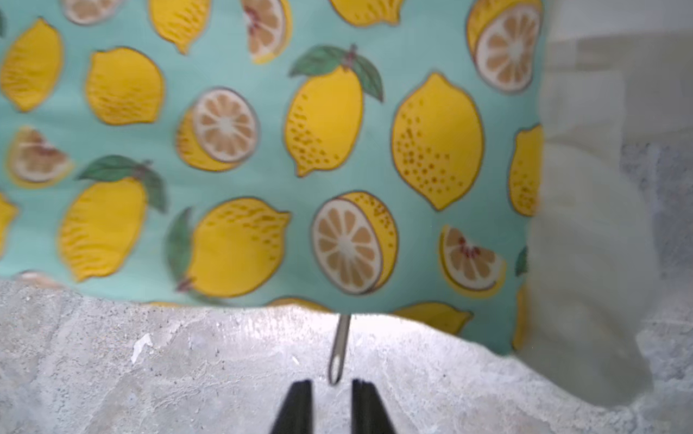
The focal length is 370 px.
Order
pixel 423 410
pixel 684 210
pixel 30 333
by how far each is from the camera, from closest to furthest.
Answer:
pixel 684 210 → pixel 423 410 → pixel 30 333

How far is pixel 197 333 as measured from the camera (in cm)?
19.6

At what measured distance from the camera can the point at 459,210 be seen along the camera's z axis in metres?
0.129

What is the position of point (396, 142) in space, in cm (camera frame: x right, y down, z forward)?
(1.6, -2.4, 12.4)

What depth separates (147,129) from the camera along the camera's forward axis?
0.123 m

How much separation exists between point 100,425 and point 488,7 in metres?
0.288

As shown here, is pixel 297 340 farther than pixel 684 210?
Yes

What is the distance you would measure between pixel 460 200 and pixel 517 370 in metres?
0.084

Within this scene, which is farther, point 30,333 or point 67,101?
point 30,333

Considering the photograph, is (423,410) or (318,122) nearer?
(318,122)

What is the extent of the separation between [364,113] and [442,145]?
0.092 feet

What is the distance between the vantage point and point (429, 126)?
4.84 inches

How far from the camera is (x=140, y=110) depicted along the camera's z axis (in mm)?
124

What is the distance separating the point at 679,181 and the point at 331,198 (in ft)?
0.422

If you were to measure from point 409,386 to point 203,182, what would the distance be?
0.419ft

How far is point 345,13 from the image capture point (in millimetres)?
121

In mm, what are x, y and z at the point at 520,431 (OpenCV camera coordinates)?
(74, 86, 171)

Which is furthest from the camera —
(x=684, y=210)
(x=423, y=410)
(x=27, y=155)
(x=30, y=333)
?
(x=30, y=333)

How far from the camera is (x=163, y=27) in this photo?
12.5 centimetres

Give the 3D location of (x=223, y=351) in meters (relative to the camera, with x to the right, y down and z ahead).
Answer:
(-0.067, 0.067, 0.195)

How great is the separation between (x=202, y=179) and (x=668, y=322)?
0.182 m

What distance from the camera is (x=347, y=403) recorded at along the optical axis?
0.185 m

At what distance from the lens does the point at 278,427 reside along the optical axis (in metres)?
0.078
